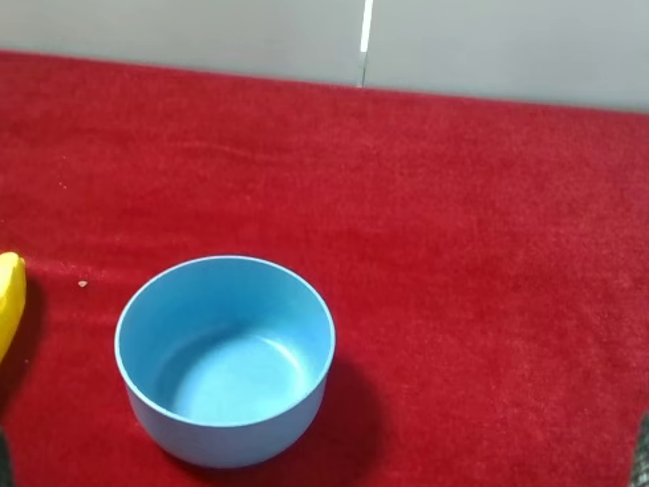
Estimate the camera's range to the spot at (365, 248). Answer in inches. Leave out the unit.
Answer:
21.0
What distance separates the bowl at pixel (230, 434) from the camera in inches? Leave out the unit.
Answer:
14.3
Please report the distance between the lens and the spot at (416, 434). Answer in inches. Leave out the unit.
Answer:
16.9
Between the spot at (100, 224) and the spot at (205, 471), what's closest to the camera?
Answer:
spot at (205, 471)
